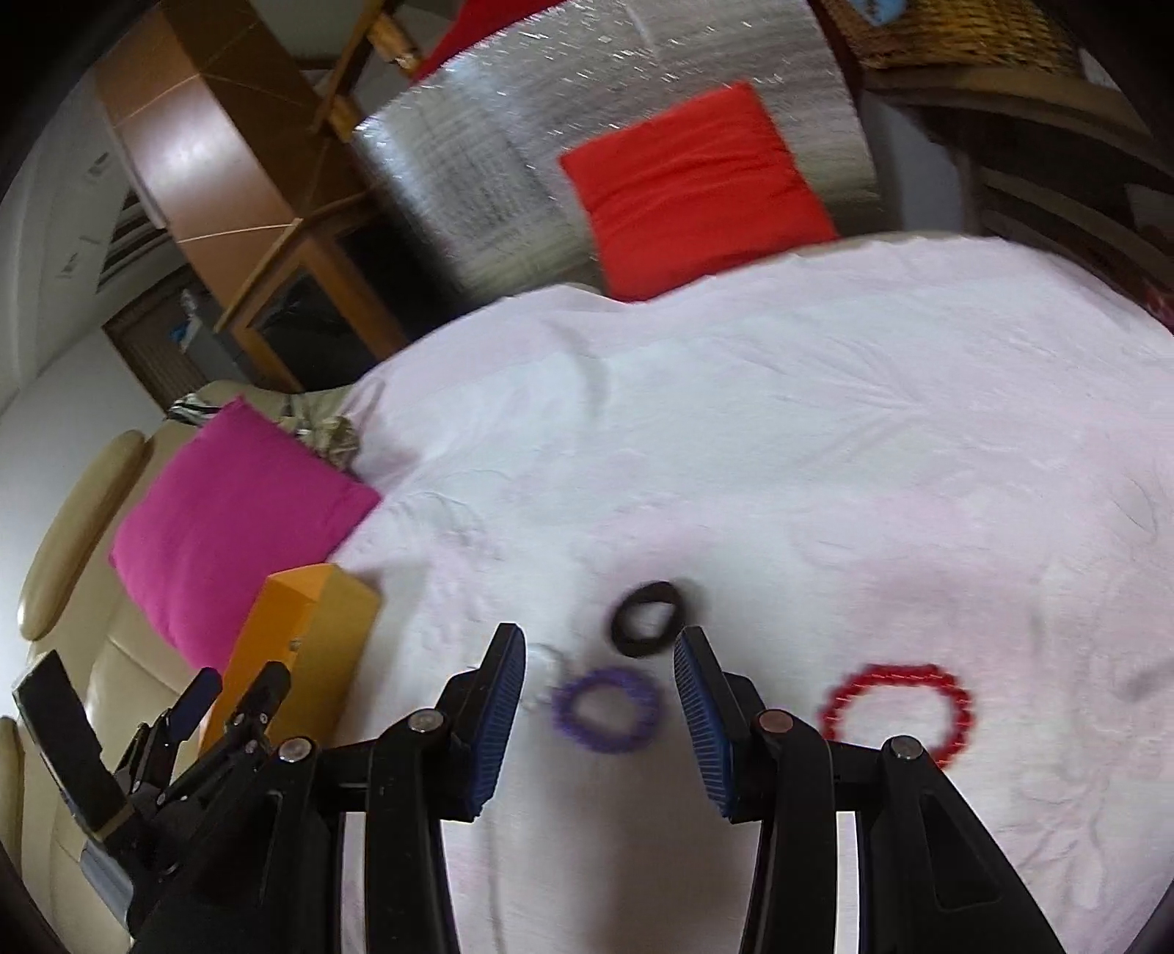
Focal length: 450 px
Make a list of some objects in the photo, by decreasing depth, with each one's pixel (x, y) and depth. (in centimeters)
red pillow: [707, 184]; 57.4 cm
yellow box: [316, 621]; 31.4 cm
black ring: [629, 643]; 23.8 cm
purple beaded bracelet: [643, 690]; 21.7 cm
red beaded bracelet: [930, 675]; 14.8 cm

